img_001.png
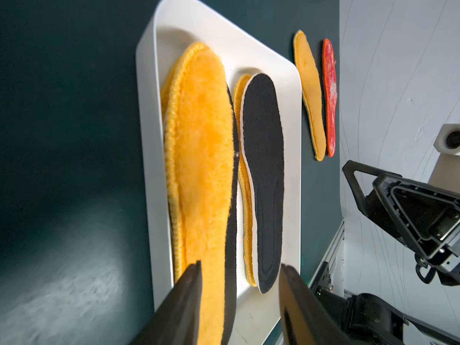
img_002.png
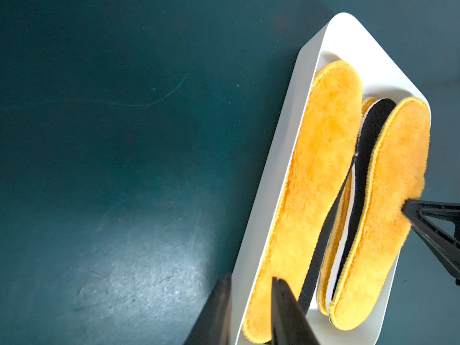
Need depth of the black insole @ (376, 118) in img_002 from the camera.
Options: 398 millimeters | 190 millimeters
190 millimeters
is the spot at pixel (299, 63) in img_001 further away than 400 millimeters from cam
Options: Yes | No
No
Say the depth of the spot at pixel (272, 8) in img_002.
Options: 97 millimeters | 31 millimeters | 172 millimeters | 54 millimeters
172 millimeters
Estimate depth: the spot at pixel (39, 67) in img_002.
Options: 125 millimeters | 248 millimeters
125 millimeters
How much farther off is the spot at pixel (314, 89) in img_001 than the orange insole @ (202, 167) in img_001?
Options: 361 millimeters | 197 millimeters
197 millimeters
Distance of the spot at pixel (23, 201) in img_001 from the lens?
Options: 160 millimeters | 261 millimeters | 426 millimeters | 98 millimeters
98 millimeters
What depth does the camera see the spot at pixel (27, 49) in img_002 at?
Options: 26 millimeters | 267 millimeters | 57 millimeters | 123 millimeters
123 millimeters
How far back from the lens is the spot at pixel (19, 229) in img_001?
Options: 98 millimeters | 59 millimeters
98 millimeters
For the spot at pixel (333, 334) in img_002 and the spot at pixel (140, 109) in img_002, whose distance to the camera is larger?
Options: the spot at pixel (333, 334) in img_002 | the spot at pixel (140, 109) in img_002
the spot at pixel (333, 334) in img_002
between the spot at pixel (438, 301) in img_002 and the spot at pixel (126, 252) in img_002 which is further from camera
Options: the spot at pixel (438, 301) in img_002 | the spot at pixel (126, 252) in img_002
the spot at pixel (438, 301) in img_002
